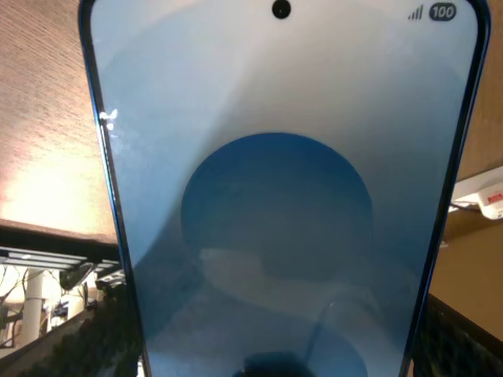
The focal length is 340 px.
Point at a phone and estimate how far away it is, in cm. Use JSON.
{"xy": [282, 106], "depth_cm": 6.6}
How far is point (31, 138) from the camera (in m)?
0.245
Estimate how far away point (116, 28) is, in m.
0.062
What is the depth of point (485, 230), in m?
0.815
